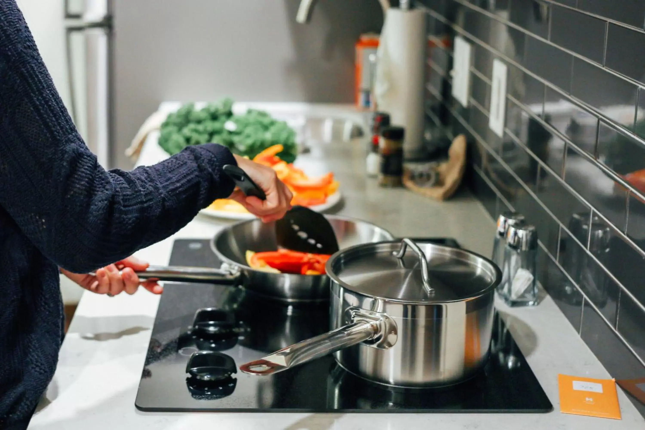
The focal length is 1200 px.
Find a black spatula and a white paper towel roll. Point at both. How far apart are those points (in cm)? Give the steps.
Black spatula: pixel (293, 222), depth ≈ 171.8 cm
White paper towel roll: pixel (404, 75), depth ≈ 234.2 cm
Offset in the image plane ≈ 34.9 cm
Depth offset = 234.2 − 171.8 = 62.4 cm
Distance = √(offset in the image plane² + depth offset²) = √(34.9² + 62.4²) = 71.5 cm
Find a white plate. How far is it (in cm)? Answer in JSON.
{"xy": [248, 215], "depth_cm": 195.9}
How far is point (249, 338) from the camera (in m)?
1.539
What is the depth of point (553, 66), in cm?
163.1
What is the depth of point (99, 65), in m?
2.791
